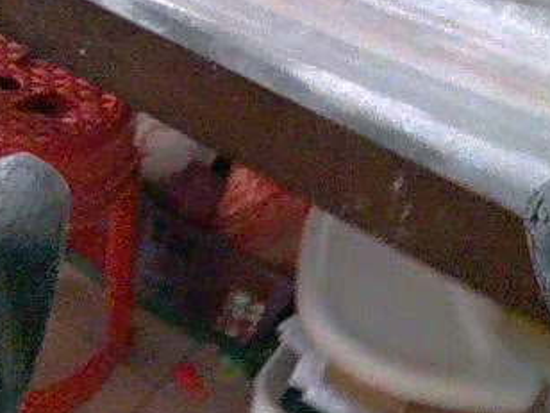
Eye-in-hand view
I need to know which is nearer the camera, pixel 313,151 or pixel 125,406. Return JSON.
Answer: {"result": "pixel 313,151"}
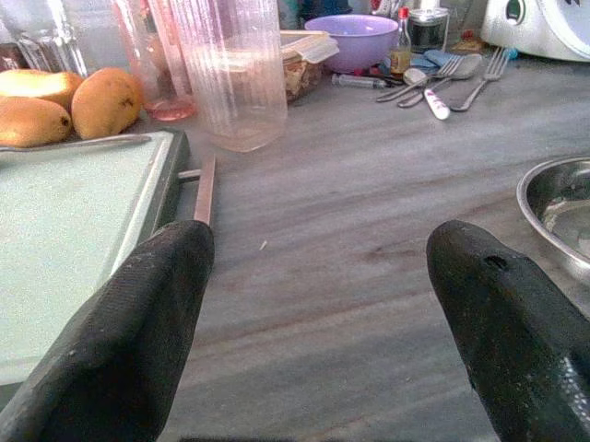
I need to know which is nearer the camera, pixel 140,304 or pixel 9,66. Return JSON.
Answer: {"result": "pixel 140,304"}
